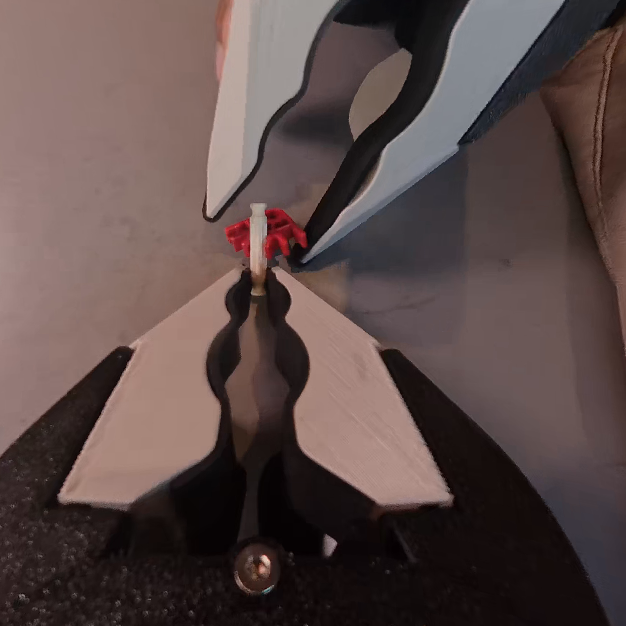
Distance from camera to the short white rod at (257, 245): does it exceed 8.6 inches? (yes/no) No.
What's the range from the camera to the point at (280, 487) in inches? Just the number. 5.4
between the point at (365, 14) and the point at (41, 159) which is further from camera point at (365, 14)
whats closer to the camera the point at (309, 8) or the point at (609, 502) point at (309, 8)
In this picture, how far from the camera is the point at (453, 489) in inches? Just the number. 2.7
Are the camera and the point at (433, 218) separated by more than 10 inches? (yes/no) No.
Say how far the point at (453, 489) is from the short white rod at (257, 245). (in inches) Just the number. 3.9
